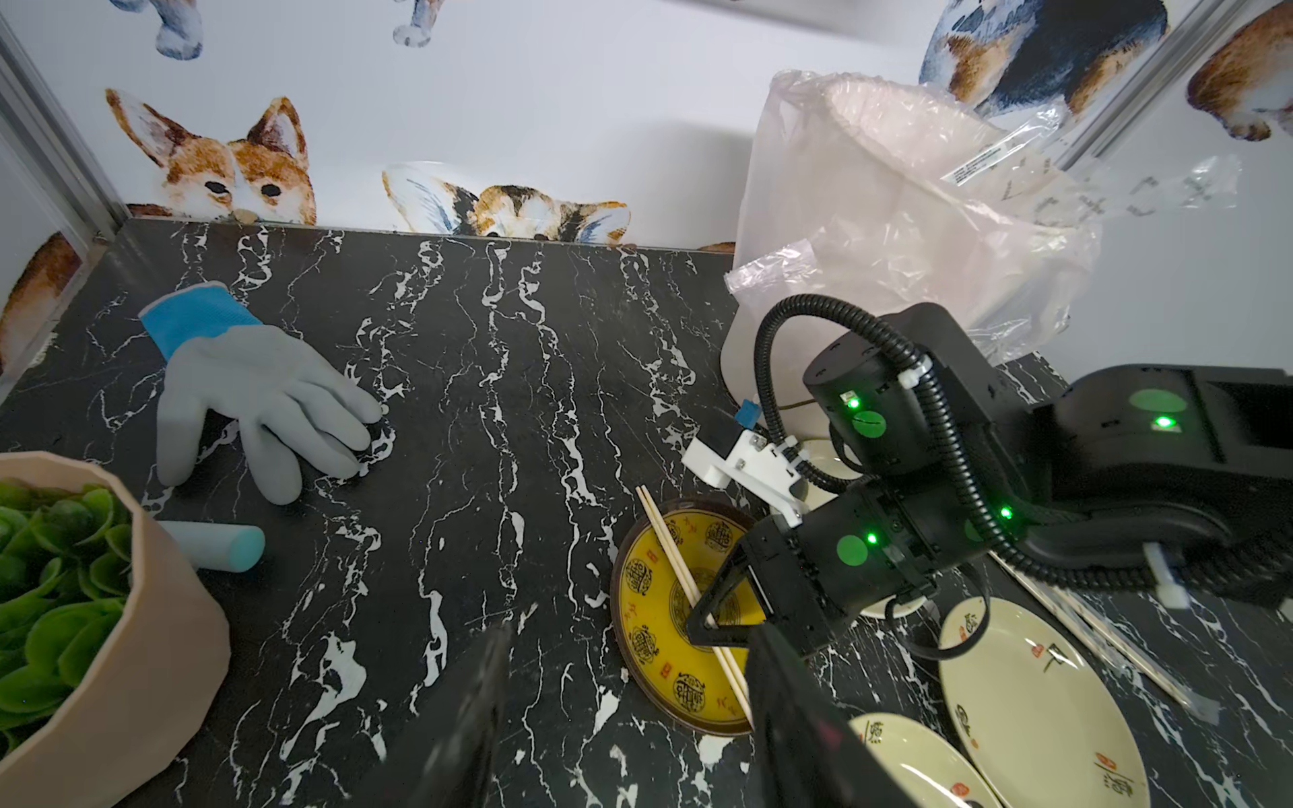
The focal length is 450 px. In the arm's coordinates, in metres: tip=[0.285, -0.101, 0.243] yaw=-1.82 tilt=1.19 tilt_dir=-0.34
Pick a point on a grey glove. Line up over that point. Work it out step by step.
Grey glove: at (244, 372)
Going straight down, the gripper lands at: (541, 755)
Gap right in the picture ≈ -0.255 m
Gap up in the picture ≈ 0.213 m
Picture right, in the arm's axes = (cos(yaw), sin(yaw)) = (cos(-1.82), sin(-1.82)) = (-0.247, -0.969)
Picture up, in the arm's axes = (-sin(yaw), cos(yaw)) = (0.969, -0.247)
Move = gap right × picture right + gap up × picture up = -0.255 × (-0.247, -0.969) + 0.213 × (0.969, -0.247) = (0.269, 0.194) m
Goal = tip + move = (0.285, -0.101) + (0.269, 0.194) = (0.554, 0.093) m
Distance to move = √(0.269² + 0.194²) = 0.332 m
Lined up before the move (within 0.02 m)? 0.332 ≥ 0.02, so no
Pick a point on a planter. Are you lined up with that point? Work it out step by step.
Planter: at (128, 719)
Going straight down, the gripper lands at: (541, 755)
Gap right in the picture ≈ -0.182 m
Gap up in the picture ≈ 0.004 m
Picture right, in the arm's axes = (cos(yaw), sin(yaw)) = (cos(-1.82), sin(-1.82)) = (-0.247, -0.969)
Picture up, in the arm's axes = (-sin(yaw), cos(yaw)) = (0.969, -0.247)
Move = gap right × picture right + gap up × picture up = -0.182 × (-0.247, -0.969) + 0.004 × (0.969, -0.247) = (0.049, 0.175) m
Goal = tip + move = (0.285, -0.101) + (0.049, 0.175) = (0.334, 0.074) m
Distance to move = √(0.049² + 0.175²) = 0.182 m
Lined up (within 0.02 m)? 0.182 ≥ 0.02, so no
